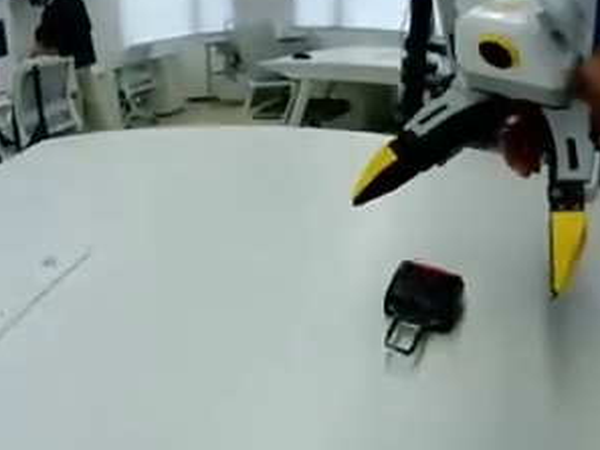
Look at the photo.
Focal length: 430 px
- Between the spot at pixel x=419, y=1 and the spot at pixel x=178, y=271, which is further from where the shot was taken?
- the spot at pixel x=419, y=1
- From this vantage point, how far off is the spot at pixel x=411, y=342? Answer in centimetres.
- 26.1 centimeters
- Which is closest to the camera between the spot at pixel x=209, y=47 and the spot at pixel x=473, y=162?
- the spot at pixel x=473, y=162
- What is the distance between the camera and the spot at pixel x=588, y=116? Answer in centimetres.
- 23.0 centimeters
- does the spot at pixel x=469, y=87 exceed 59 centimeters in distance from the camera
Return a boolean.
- false
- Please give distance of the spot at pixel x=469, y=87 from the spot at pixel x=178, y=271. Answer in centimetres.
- 27.2 centimeters
